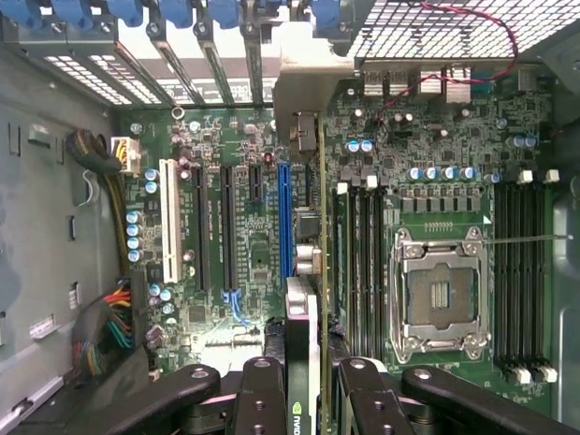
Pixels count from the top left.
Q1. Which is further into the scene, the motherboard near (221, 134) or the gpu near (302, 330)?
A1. the motherboard

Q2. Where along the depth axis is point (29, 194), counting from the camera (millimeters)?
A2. approximately 172mm

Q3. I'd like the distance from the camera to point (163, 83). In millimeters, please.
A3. approximately 217mm

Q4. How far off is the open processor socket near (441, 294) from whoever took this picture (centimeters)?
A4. approximately 27.8cm

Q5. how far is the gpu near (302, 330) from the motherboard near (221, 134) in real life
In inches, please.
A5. approximately 7.0in

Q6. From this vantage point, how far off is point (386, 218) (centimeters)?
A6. approximately 27.6cm

